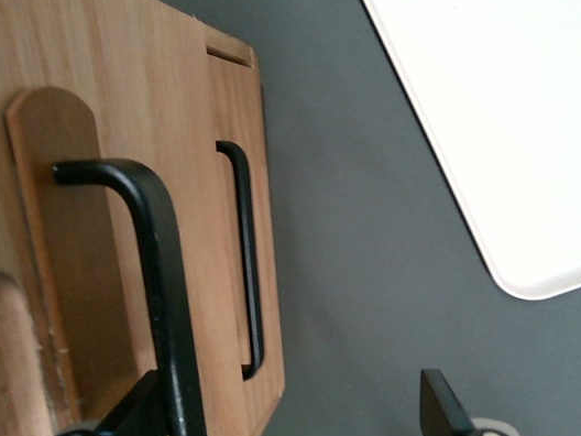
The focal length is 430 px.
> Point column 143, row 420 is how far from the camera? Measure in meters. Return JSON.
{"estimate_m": 0.121}
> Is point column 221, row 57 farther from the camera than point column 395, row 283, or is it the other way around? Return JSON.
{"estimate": "point column 395, row 283"}
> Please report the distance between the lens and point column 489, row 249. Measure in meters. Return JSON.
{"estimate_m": 0.360}
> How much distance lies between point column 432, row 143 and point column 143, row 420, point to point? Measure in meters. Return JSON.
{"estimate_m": 0.311}
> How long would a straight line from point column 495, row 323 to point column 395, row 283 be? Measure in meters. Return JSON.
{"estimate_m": 0.097}
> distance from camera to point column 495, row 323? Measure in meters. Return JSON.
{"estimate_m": 0.373}
